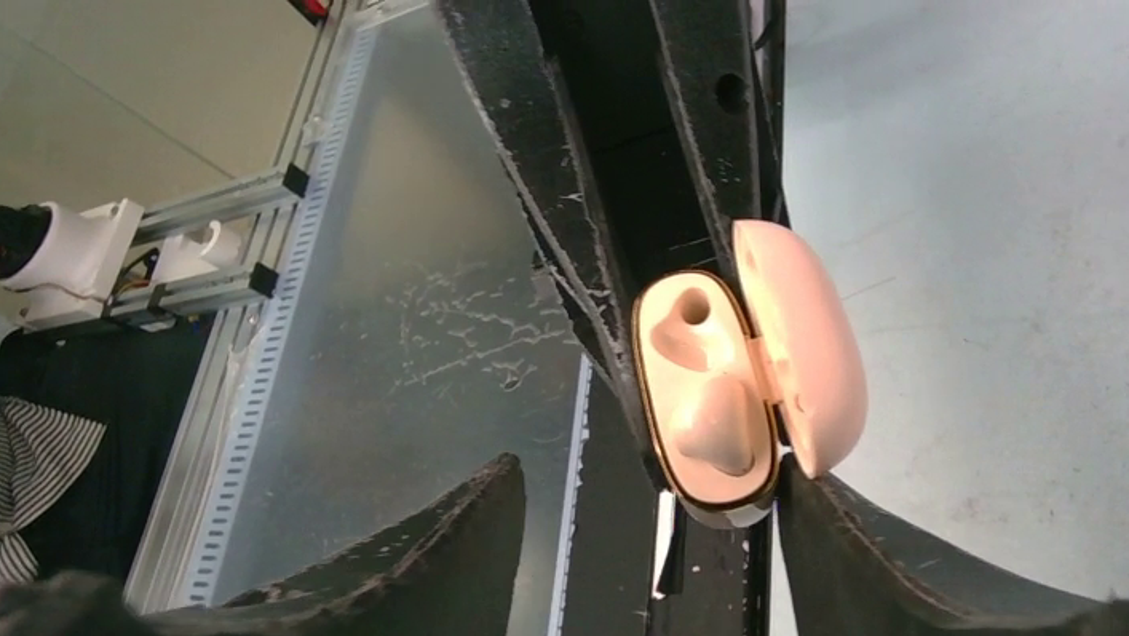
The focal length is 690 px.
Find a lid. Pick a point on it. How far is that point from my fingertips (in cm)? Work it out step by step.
Where the fingertips would meet: pixel (649, 467), depth ≈ 14.9 cm
Lid: pixel (808, 360), depth ≈ 11.7 cm
Forward = object depth − fingertip depth = 11.7 − 14.9 = -3.2 cm
Right of the fingertips ≈ 2.7 cm
Down from the fingertips ≈ -2.2 cm
Distance = √(forward² + right² + down²) = √((-3.2)² + 2.7² + (-2.2)²) = 4.7 cm
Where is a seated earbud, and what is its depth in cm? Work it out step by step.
Location: (709, 422)
Edges: (711, 464), (715, 378)
Size in the image = √((715 − 711)² + (464 − 378)²) = 86 px
Real size ≈ 1.6 cm
Distance from the camera = focal length × real size ÷ size in the image = 690 × 1.6 ÷ 86 = 12.8 cm
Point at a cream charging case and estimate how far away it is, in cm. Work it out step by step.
Location: (733, 374)
Edges: (654, 437), (840, 304)
Size in the image = √((840 − 654)² + (437 − 304)²) = 229 px
Real size ≈ 4.2 cm
Distance from the camera = focal length × real size ÷ size in the image = 690 × 4.2 ÷ 229 = 12.7 cm
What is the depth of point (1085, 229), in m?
0.391
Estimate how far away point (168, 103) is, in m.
1.384
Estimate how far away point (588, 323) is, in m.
0.203
